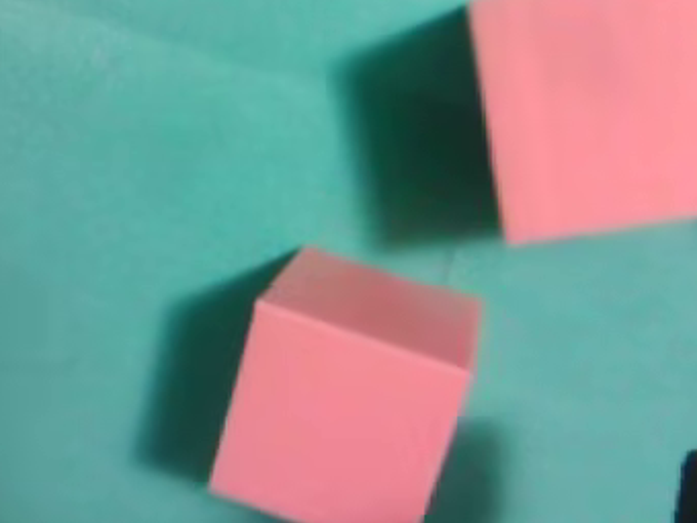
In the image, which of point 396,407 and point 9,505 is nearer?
point 396,407

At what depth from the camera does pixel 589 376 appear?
6.34 inches

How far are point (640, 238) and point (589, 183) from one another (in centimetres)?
4.0

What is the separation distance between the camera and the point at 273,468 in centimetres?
13.8

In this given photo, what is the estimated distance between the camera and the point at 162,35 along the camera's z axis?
6.29 inches

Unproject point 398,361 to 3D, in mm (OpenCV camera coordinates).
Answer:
(6, 13, 129)

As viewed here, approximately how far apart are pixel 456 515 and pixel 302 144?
0.222 ft

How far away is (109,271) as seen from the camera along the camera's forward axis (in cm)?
17.2

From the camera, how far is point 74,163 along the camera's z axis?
16.9 cm

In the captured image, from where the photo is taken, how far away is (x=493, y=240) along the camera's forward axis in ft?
0.518

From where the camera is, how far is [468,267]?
16.0cm

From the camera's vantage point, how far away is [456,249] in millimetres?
160

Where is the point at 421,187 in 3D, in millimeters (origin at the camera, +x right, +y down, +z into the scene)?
(11, -12, 158)

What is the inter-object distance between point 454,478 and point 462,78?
67 millimetres

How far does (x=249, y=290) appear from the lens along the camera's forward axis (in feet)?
0.551

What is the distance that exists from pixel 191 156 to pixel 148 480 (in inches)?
2.38

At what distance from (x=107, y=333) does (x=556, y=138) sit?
0.092 m

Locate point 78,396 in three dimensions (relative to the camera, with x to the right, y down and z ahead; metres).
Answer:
(-0.048, 0.024, 0.180)

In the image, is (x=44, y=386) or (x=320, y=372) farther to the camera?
(x=44, y=386)

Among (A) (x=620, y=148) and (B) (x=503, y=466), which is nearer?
(A) (x=620, y=148)
